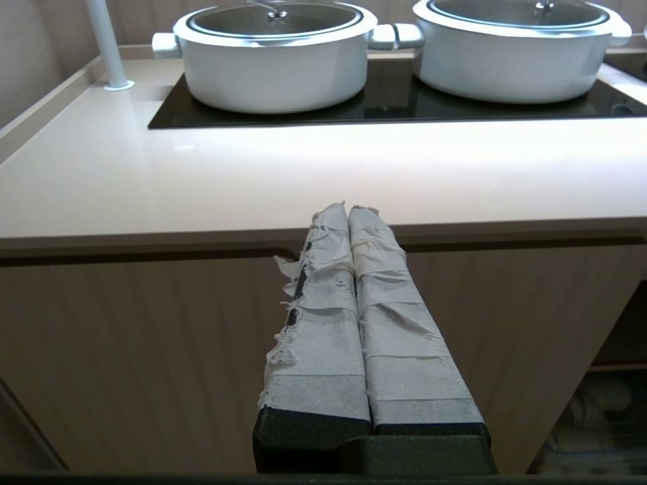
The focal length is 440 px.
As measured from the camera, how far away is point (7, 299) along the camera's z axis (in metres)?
0.496

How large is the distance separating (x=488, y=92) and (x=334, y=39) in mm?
277

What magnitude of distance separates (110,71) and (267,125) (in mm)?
381

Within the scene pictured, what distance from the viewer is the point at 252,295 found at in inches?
20.00

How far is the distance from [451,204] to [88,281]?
0.418 m

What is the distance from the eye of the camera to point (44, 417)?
0.650m

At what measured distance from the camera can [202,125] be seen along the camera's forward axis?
68.1 centimetres

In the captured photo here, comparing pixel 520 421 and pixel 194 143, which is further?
pixel 520 421

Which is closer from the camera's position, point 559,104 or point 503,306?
point 503,306

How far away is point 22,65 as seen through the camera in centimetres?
73.7

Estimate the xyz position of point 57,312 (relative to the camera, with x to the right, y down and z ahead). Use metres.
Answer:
(-0.317, 0.084, 0.512)

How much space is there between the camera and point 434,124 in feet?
2.261

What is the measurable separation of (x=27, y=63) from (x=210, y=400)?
65.5 centimetres

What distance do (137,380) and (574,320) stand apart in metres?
0.588

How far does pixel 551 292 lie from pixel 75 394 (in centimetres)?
65.4

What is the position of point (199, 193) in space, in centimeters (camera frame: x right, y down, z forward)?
(-14.8, -5.8, 52.0)

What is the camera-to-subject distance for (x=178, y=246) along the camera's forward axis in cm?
48.0

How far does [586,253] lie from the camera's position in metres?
0.510

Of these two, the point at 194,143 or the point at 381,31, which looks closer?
the point at 194,143

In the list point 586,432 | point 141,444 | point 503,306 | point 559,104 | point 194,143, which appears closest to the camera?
point 503,306

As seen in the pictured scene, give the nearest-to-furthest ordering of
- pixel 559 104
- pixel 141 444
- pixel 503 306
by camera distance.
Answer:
1. pixel 503 306
2. pixel 141 444
3. pixel 559 104

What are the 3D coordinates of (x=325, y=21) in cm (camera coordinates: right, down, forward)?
(0.3, -41.9, 84.1)

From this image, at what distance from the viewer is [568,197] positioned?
1.694ft
